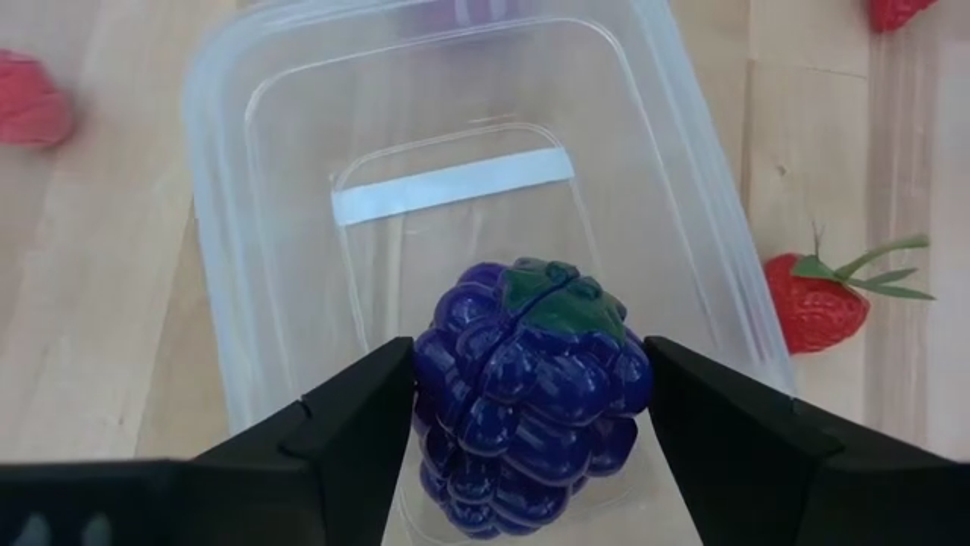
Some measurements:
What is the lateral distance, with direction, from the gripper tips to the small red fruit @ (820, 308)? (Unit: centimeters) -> 8.5 cm right.
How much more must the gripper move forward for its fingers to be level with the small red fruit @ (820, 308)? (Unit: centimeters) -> About 3.3 cm.
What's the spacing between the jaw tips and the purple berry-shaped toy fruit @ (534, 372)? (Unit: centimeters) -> About 2.7 cm.
